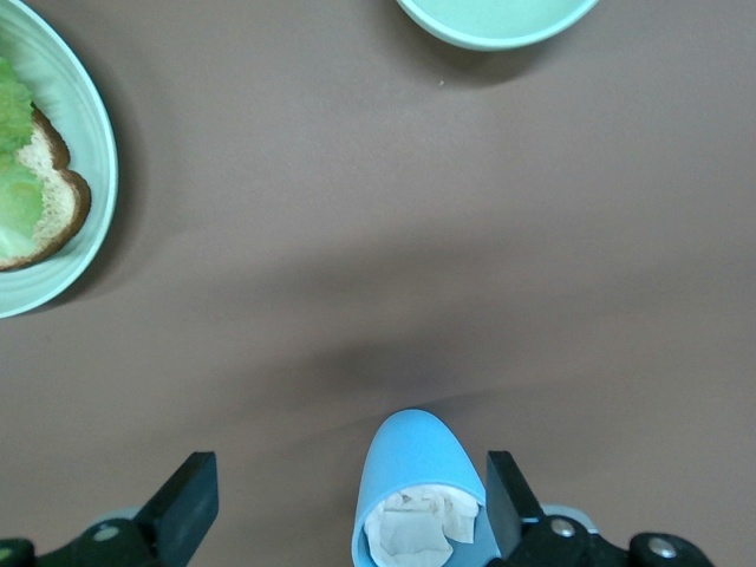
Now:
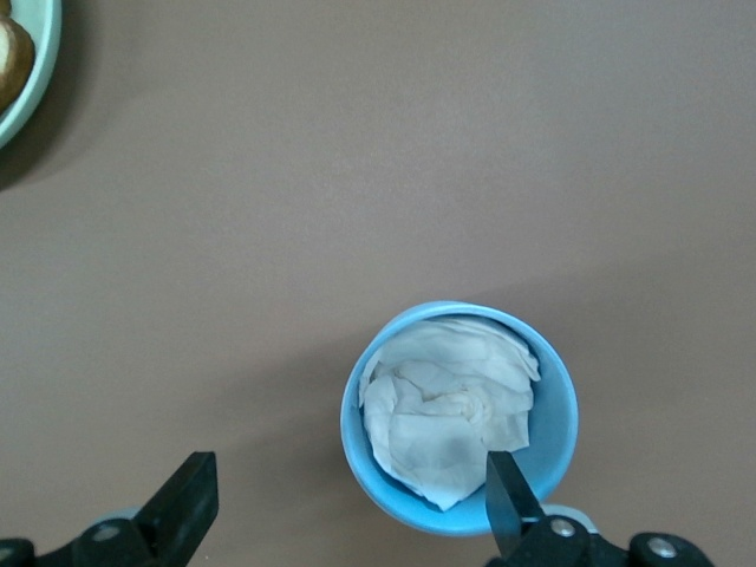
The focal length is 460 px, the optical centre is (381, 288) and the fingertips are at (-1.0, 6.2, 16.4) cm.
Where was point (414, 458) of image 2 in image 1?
[395, 545]
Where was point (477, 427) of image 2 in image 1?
[439, 518]
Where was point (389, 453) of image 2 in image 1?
[380, 546]
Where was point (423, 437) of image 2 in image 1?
[402, 526]
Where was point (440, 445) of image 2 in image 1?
[413, 533]
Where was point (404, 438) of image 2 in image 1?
[389, 527]
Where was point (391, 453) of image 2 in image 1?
[381, 543]
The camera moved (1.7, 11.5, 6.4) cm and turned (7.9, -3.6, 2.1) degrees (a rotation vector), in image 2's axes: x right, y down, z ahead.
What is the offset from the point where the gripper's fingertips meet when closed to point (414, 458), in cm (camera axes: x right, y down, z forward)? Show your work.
Match in image 1: (395, 545)
Lens distortion: small
Without the rotation = (395, 545) rotated by (-7.9, 3.6, -2.1) degrees = (438, 636)
Parallax in y = 636 - 458 = 178 px
Pixels from centre = 636 - 288 = 348 px
Depth = (focal length * move down - pixels from centre * move ahead) / parallax = (460 * 11.5 - 348 * 6.4) / 178 = (5290 - 2227.2) / 178 = 3062.8 / 178 = 17.2 cm
Right of the camera = (x - centre x) * depth / focal length = (414 - 381) * 17.2 / 460 = 1.2 cm
Down from the camera = (y - centre y) * depth / focal length = (458 - 288) * 17.2 / 460 = 6.4 cm
Offset = (right, down, depth) - fingertips = (1.2, 6.4, 17.2) - (-1.0, 6.2, 16.4) = (2.2, 0.2, 0.8) cm
Would the fingertips close on that exact spot? maybe
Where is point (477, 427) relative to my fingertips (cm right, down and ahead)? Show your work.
Match in image 1: (439, 518)
Lens distortion: small
Without the rotation = (439, 518) rotated by (-7.9, 3.6, -2.1) degrees = (485, 604)
Parallax in y = 604 - 427 = 177 px
Pixels from centre = 604 - 288 = 316 px
Depth = (focal length * move down - pixels from centre * move ahead) / parallax = (460 * 11.5 - 316 * 6.4) / 177 = (5290 - 2022.4) / 177 = 3267.6 / 177 = 18.5 cm
Right of the camera = (x - centre x) * depth / focal length = (477 - 381) * 18.5 / 460 = 3.9 cm
Down from the camera = (y - centre y) * depth / focal length = (427 - 288) * 18.5 / 460 = 5.6 cm
Offset = (right, down, depth) - fingertips = (3.9, 5.6, 18.5) - (-1.0, 6.2, 16.4) = (4.9, -0.6, 2.1) cm
Would the fingertips close on that exact spot? no
